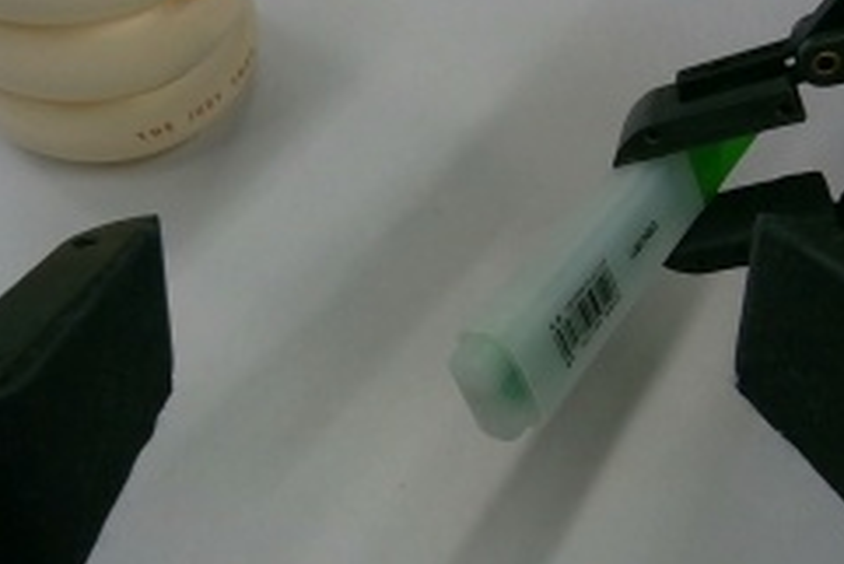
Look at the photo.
<question>If the pen cup at pixel [82, 8] and the highlighter at pixel [534, 341] were accidentally swapped, on which side of the pen cup at pixel [82, 8] would the highlighter at pixel [534, 341] then be, left or right?
1. right
2. left</question>
<answer>2. left</answer>
<question>Sweeping your eyes across this photo in one direction, from which side, right or left, should you start so that the pen cup at pixel [82, 8] is seen before the highlighter at pixel [534, 341]?
1. left
2. right</question>
<answer>1. left</answer>
<question>Ranking the objects by how close they appear to the image's bottom edge, closest first, does the pen cup at pixel [82, 8] rank above the highlighter at pixel [534, 341]?
1. no
2. yes</question>
<answer>1. no</answer>
